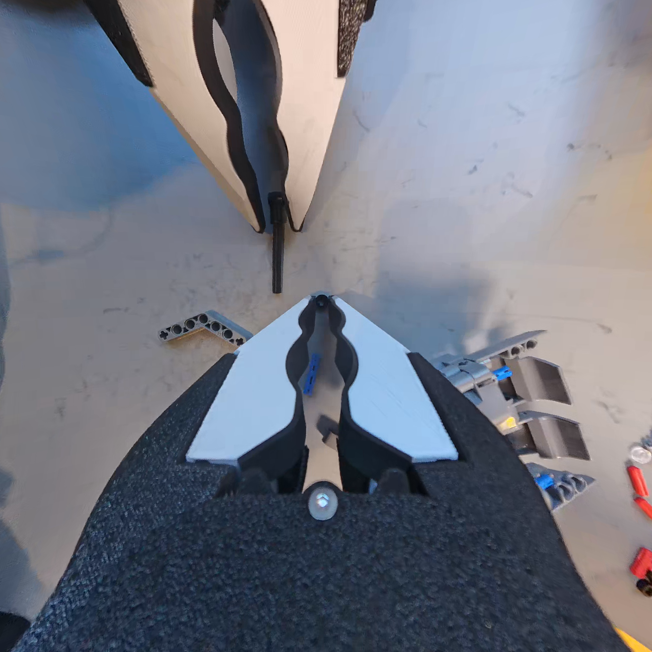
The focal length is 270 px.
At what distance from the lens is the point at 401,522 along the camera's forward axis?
4.9 cm

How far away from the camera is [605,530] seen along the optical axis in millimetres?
155

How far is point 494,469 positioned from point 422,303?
0.103 metres

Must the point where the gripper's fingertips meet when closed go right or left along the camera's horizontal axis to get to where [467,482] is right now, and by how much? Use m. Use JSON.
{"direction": "right", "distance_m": 0.030}

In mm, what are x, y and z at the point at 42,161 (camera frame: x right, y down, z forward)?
(-163, -95, 157)

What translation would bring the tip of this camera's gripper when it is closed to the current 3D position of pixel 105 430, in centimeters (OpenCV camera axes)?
(-13.4, 7.8, 1.3)

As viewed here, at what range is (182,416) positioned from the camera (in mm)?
73

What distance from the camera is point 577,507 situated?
15.5cm

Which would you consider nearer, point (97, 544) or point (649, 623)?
point (97, 544)

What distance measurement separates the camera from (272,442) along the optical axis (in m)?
0.066

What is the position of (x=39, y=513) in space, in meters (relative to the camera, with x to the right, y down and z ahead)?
(-0.179, 0.117, 0.171)

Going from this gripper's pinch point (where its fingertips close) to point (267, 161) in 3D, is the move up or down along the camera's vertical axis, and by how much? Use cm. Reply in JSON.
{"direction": "up", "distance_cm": 7.7}

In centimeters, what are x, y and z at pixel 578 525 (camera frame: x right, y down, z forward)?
(14.4, 11.4, 15.6)

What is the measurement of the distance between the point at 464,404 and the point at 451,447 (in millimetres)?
16

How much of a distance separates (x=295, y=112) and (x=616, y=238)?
174 mm

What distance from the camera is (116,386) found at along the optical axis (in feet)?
0.538

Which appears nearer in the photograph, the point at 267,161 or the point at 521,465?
the point at 521,465

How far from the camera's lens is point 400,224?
0.151m

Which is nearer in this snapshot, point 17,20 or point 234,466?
point 234,466

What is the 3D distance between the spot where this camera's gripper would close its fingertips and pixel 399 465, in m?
0.102

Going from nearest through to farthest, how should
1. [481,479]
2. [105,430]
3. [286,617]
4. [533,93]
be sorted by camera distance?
[286,617], [481,479], [533,93], [105,430]

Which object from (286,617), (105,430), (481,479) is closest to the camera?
(286,617)

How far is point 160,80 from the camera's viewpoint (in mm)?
92

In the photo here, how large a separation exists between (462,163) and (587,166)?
0.064 metres

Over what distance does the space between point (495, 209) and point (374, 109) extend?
85 millimetres

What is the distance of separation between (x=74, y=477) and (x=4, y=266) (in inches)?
5.26

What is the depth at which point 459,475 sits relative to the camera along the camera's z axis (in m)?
0.060
